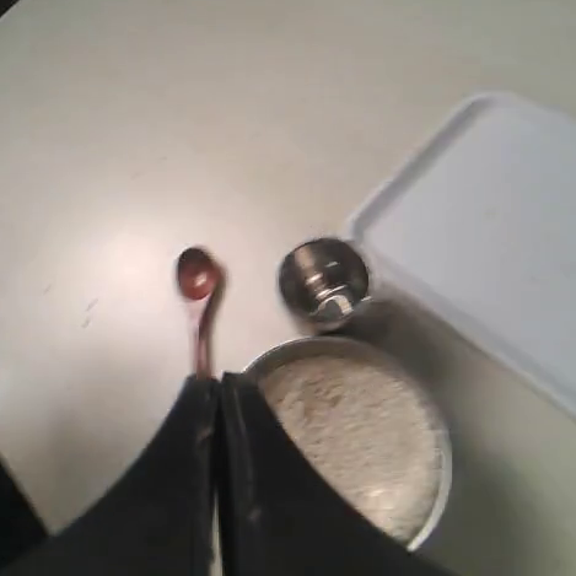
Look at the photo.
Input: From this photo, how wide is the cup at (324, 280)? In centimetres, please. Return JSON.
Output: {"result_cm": 6.0}
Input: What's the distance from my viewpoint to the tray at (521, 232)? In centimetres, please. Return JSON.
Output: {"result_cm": 45.4}
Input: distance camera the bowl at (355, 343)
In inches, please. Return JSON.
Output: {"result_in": 14.8}
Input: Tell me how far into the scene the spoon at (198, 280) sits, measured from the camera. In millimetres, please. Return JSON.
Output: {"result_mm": 521}
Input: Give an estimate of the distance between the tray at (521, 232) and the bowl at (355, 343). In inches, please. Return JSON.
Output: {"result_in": 6.9}
